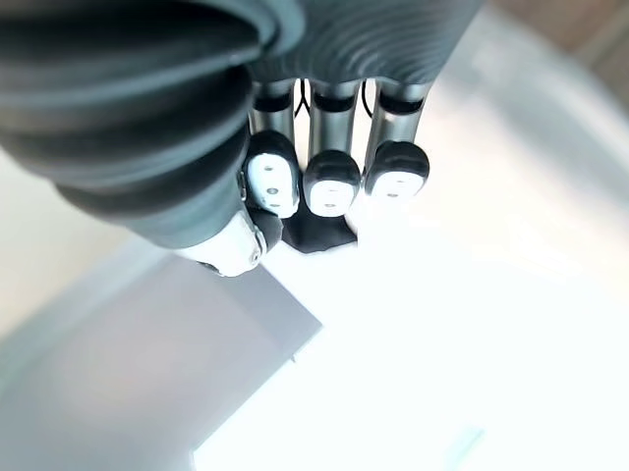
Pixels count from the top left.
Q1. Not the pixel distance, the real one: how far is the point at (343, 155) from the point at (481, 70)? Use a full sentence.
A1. A string stretched from the point at (343, 155) to the point at (481, 70) would measure 253 mm.

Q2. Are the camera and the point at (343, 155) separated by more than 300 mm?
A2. No.

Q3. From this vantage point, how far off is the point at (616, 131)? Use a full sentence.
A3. From the viewpoint of this photo, the point at (616, 131) is 238 mm away.

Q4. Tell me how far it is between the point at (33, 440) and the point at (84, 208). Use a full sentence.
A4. The point at (84, 208) lies at a distance from the point at (33, 440) of about 2144 mm.

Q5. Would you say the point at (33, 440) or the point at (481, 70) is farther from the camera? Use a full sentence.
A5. Between the point at (33, 440) and the point at (481, 70), the object deeper in the scene is the point at (33, 440).

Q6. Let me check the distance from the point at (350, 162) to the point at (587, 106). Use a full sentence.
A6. As the crow flies, the point at (350, 162) to the point at (587, 106) is 266 mm.

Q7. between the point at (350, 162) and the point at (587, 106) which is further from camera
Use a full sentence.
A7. Out of the point at (350, 162) and the point at (587, 106), the one further from the camera is the point at (587, 106).

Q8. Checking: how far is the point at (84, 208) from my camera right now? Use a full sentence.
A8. In this image, the depth of the point at (84, 208) is roughly 64 mm.

